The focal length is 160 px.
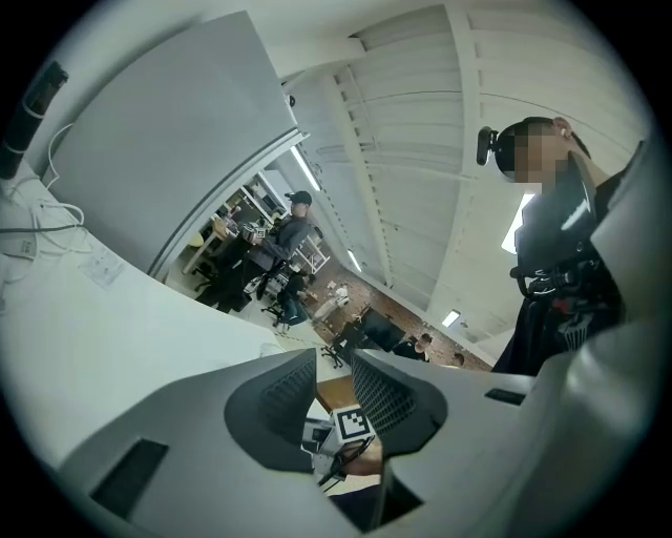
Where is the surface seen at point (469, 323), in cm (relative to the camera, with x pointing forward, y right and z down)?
(330.4, 350.9, 142.3)

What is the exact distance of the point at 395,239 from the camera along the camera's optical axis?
325.0 cm

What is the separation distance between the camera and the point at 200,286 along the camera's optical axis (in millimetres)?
1680

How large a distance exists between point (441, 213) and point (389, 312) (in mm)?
3513

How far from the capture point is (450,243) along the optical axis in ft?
6.303

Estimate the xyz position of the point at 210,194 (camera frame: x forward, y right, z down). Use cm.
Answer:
(42.4, -42.0, -24.9)

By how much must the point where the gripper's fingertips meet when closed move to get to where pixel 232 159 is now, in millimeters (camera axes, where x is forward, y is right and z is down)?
(301, -351, -419)

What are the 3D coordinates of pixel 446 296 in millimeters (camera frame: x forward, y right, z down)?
(3345, 2678, 678)

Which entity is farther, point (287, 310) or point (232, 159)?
point (287, 310)

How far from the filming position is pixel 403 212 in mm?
2493

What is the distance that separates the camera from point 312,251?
14.988 feet

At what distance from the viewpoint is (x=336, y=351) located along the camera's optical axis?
131.70 inches

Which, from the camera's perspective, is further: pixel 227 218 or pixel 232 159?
pixel 227 218

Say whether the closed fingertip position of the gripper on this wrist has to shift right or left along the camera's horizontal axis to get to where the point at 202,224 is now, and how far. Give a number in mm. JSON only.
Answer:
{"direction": "left", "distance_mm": 468}

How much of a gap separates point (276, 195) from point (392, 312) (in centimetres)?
444.9

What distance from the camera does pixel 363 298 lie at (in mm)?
5132

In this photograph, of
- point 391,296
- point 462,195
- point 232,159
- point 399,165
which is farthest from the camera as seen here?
point 391,296

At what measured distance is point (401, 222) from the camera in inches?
106.61

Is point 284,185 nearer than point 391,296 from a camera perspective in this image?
Yes

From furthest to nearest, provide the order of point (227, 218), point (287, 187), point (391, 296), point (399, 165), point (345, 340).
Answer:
1. point (391, 296)
2. point (287, 187)
3. point (345, 340)
4. point (227, 218)
5. point (399, 165)

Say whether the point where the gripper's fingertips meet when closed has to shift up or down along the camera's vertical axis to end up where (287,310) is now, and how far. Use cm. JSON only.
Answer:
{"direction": "down", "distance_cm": 72.0}

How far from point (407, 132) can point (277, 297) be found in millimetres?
3372

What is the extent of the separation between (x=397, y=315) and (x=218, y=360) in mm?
4915

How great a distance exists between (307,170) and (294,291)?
2.302 m

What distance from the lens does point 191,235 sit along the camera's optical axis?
17.00 inches

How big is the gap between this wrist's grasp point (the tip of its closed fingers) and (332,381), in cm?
96.1

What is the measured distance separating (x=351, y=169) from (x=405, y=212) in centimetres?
121.0
